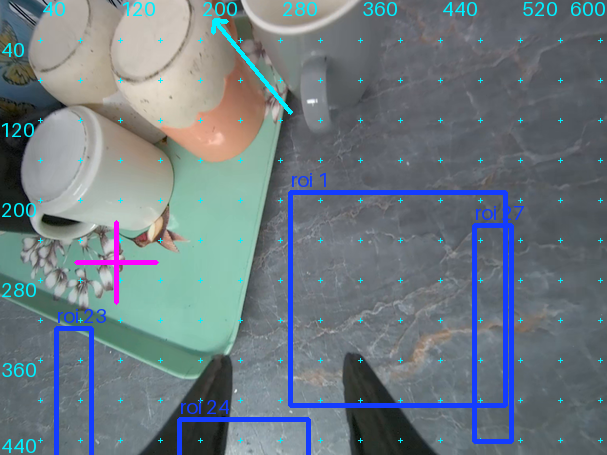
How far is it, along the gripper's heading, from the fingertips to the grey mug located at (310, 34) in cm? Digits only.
9.5
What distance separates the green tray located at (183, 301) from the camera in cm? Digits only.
23.8
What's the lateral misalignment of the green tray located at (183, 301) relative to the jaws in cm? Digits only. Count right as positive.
-9.5
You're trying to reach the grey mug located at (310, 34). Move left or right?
right
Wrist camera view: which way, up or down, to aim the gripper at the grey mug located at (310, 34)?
up
